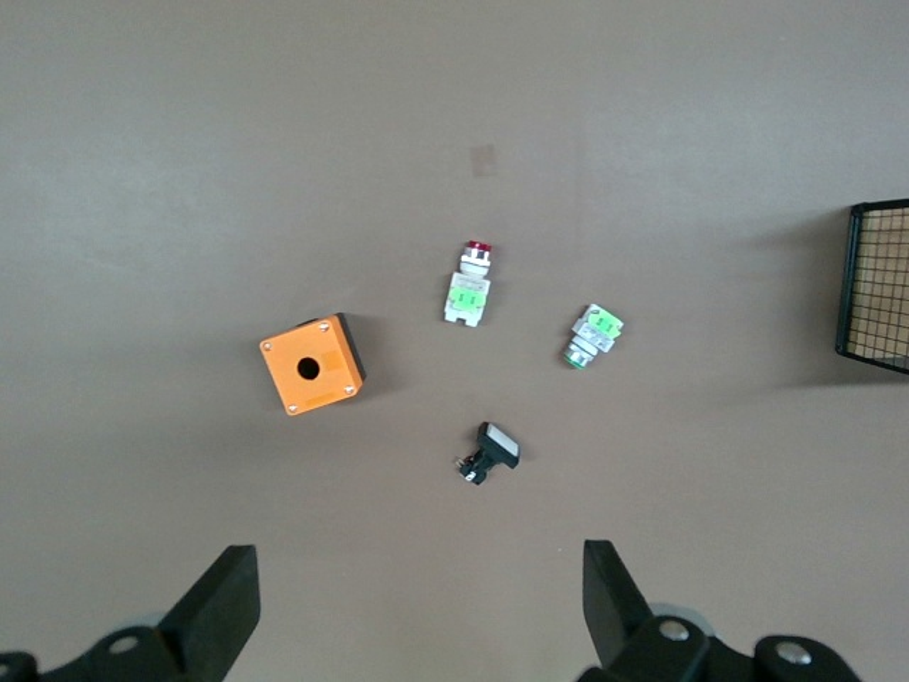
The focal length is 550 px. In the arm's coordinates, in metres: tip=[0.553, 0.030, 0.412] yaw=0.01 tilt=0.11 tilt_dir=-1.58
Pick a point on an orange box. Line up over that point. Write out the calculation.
Orange box: at (314, 363)
Going straight down, the gripper lands at: (449, 327)
Error right in the image ≈ -0.130 m
Error up in the image ≈ -0.024 m
Image right, in the arm's axes = (cos(yaw), sin(yaw)) = (cos(0.01), sin(0.01)) = (1.000, 0.010)
Image up, in the arm's axes = (-sin(yaw), cos(yaw)) = (-0.010, 1.000)
Move = error right × image right + error up × image up = -0.130 × (1.000, 0.010) + (-0.024) × (-0.010, 1.000) = (-0.130, -0.025) m
Goal = tip + move = (0.553, 0.030) + (-0.130, -0.025) = (0.423, 0.005) m
Length of the move = √((-0.130)² + (-0.025)²) = 0.132 m
Already lined up (within 0.02 m)? 0.132 ≥ 0.02, so no
